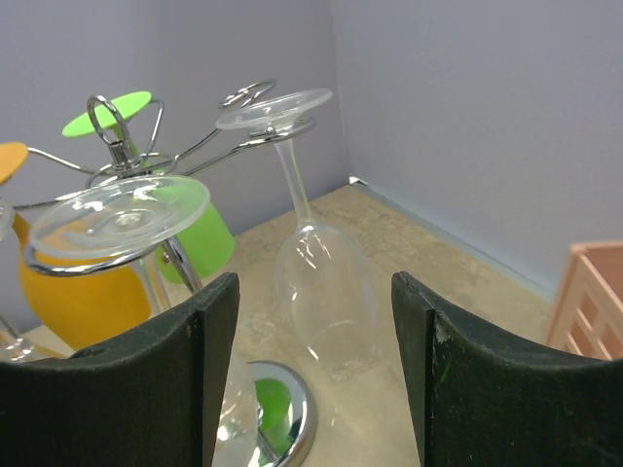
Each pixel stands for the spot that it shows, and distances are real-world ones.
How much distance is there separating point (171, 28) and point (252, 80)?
0.497 ft

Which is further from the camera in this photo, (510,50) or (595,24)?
(510,50)

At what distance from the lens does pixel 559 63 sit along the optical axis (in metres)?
0.410

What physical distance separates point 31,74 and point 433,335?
645mm

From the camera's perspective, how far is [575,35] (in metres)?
0.386

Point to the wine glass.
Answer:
(316, 282)

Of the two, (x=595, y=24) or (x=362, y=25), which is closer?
(x=595, y=24)

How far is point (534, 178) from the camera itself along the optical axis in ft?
1.613

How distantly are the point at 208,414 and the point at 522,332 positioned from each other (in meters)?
0.473

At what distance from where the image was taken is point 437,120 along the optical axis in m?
0.595

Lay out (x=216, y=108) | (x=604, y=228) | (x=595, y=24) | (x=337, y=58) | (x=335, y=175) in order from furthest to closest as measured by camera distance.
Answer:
(x=335, y=175)
(x=337, y=58)
(x=216, y=108)
(x=604, y=228)
(x=595, y=24)

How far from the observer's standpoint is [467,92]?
52.6 centimetres

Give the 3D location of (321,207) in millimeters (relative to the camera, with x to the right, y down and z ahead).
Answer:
(8, -63, 781)

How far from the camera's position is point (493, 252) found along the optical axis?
60.3 cm

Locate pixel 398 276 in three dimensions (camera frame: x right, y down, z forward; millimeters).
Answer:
(29, 14, 139)

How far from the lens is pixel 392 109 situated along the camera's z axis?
0.674 meters

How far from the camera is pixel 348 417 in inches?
16.64

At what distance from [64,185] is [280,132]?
546 mm
